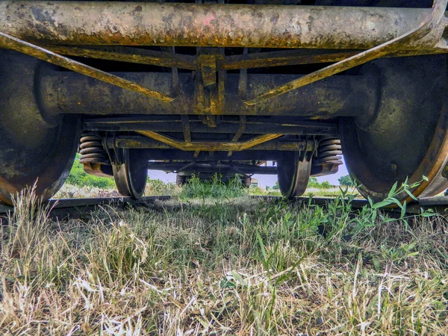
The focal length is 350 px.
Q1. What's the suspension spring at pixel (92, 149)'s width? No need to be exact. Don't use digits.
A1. Twenty centimetres

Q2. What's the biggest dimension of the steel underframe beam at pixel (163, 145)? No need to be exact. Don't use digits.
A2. One hundred thirty-eight centimetres

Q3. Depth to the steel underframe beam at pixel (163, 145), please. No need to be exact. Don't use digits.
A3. Two hundred forty-one centimetres

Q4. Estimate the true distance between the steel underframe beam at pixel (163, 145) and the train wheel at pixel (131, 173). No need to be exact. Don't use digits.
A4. Sixty-one centimetres

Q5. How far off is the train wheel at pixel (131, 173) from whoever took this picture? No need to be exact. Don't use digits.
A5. Two hundred eighty-seven centimetres

